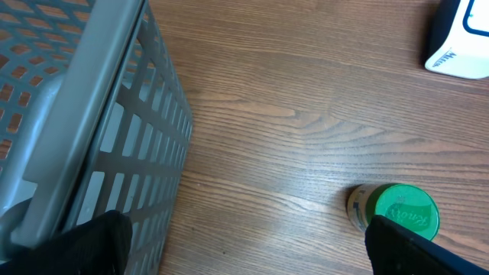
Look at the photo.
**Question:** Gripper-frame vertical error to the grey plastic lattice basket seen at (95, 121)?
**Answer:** 0.040 meters up.

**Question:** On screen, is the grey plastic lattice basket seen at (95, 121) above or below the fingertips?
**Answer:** Above.

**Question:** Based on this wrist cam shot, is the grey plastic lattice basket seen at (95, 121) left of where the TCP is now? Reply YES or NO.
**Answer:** YES.

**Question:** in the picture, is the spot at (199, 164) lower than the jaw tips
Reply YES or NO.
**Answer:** NO.

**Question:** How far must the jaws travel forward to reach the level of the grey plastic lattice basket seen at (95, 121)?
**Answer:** 0.007 meters.

